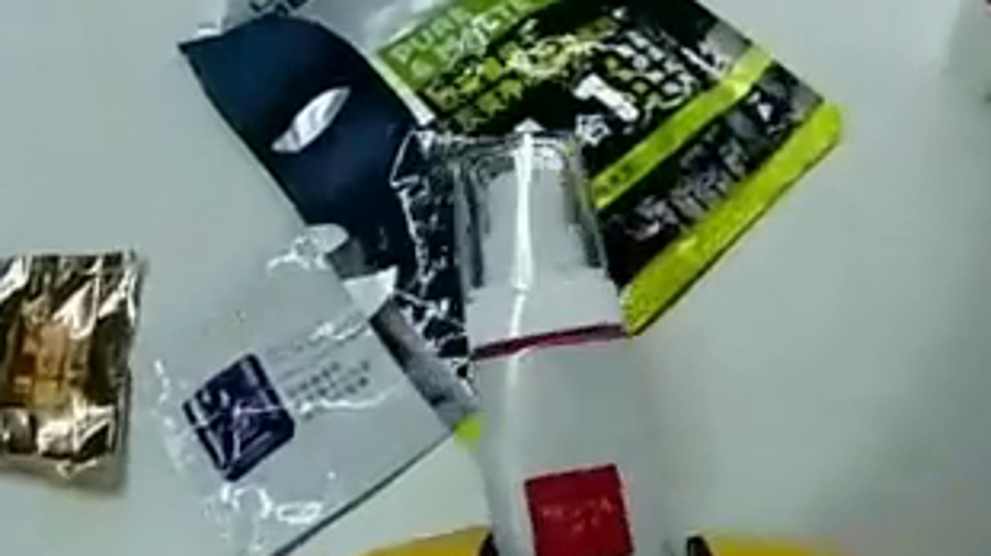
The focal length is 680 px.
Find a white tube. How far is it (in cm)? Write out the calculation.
Position in the image: (567, 448)
Edges: (483, 474), (649, 442)
Apparent size = sqrt((649 - 483)^2 + (474 - 442)^2) = 169 px
Actual size ≈ 2.7 cm
Distance = focal length * actual size / apparent size = 680 * 2.7 / 169 = 10.9 cm
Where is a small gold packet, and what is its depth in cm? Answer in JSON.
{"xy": [62, 311], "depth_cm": 14.5}
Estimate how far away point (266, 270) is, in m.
0.149
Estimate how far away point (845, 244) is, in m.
0.150
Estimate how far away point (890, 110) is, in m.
0.165
